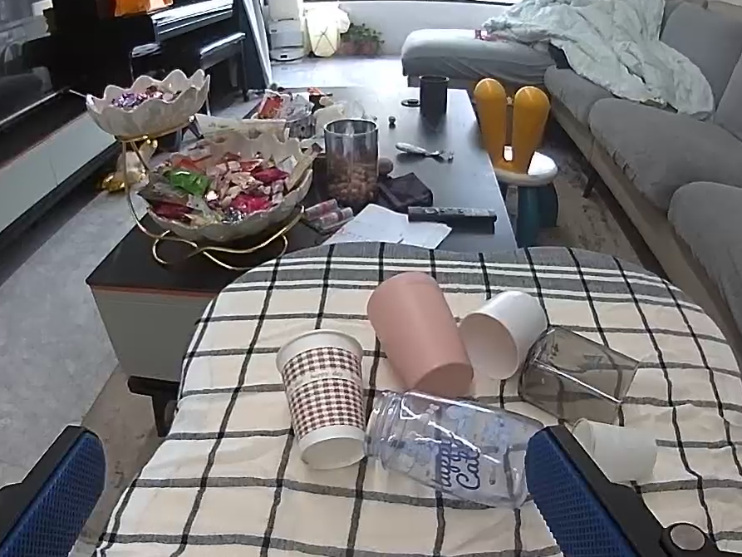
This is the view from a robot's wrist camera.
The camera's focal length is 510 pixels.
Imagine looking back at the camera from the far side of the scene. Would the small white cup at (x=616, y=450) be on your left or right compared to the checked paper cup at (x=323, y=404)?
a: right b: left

b

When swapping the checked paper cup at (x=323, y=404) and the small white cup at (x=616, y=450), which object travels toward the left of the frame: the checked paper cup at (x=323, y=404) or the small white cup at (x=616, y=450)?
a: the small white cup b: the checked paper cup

a

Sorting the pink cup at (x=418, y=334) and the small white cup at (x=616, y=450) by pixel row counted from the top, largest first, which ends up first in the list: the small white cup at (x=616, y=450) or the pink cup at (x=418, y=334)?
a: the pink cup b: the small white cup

b

